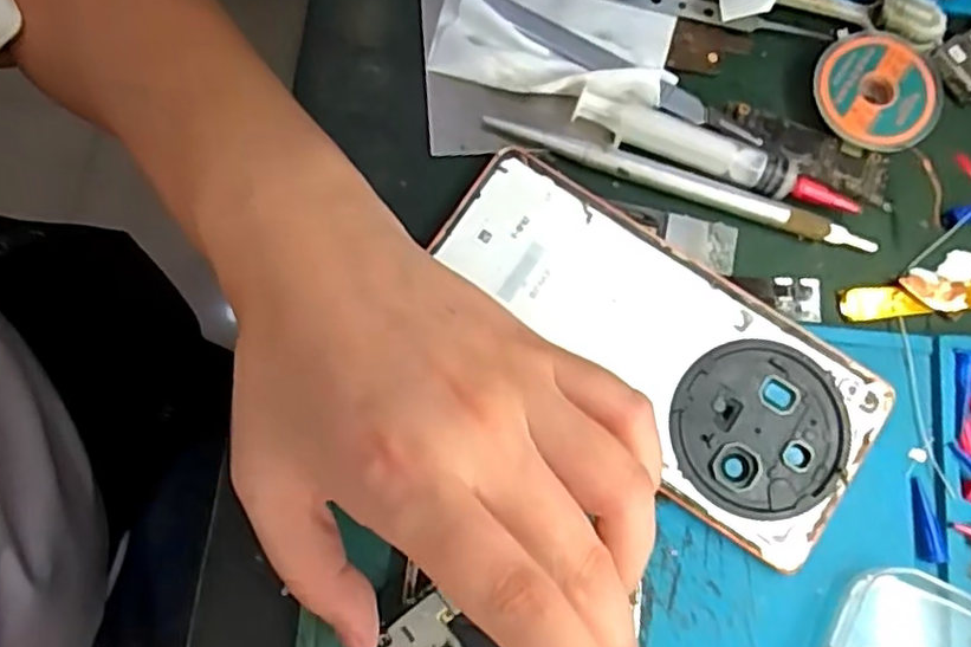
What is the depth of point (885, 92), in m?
0.262
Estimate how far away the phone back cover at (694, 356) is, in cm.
25.2
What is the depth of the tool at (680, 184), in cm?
26.4
